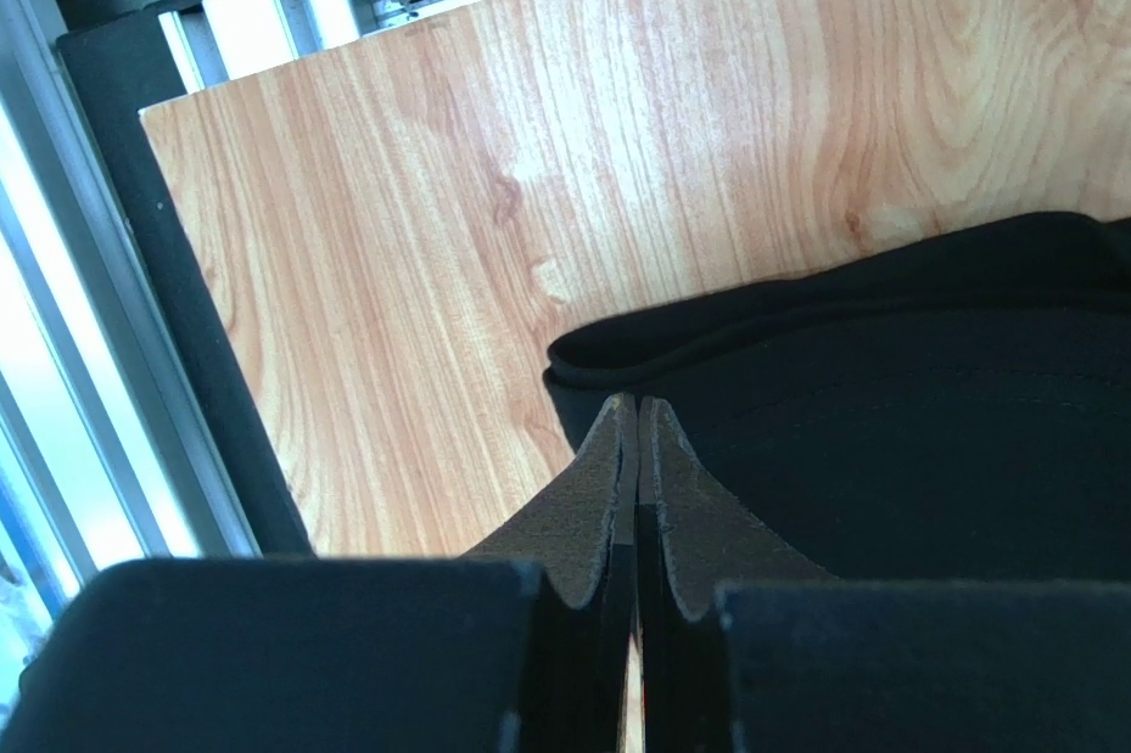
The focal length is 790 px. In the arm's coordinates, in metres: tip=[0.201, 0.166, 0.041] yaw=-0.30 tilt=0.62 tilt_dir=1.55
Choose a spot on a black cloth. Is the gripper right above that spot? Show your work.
Black cloth: pixel (1062, 395)
Going straight down, the gripper lands at: (657, 387)
Error right in the picture ≈ 0.077 m
Error up in the picture ≈ 0.007 m
Picture right, in the arm's axes = (cos(yaw), sin(yaw)) = (cos(-0.30), sin(-0.30)) = (0.955, -0.296)
Picture up, in the arm's axes = (-sin(yaw), cos(yaw)) = (0.296, 0.955)
Move = error right · picture right + error up · picture up = 0.077 · (0.955, -0.296) + 0.007 · (0.296, 0.955) = (0.076, -0.016) m
New position = tip + move = (0.201, 0.166) + (0.076, -0.016) = (0.277, 0.150) m
Distance to move = √(0.076² + (-0.016)²) = 0.078 m
Lined up (within 0.02 m)? 0.078 ≥ 0.02, so no
